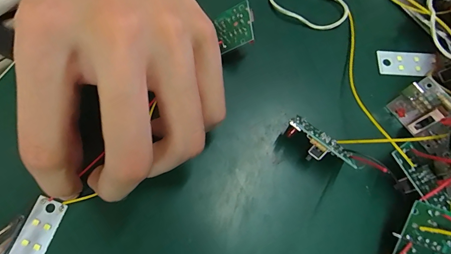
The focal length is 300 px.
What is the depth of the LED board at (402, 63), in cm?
18.1
